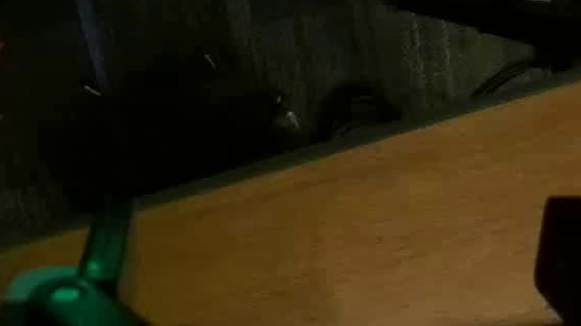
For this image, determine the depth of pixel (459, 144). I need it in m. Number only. 0.467
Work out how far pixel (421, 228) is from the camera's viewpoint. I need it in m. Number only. 0.481
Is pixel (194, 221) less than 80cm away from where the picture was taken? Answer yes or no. Yes.
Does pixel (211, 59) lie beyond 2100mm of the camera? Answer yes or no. No.
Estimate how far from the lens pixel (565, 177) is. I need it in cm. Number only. 48.7
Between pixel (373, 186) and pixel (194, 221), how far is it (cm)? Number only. 11.0
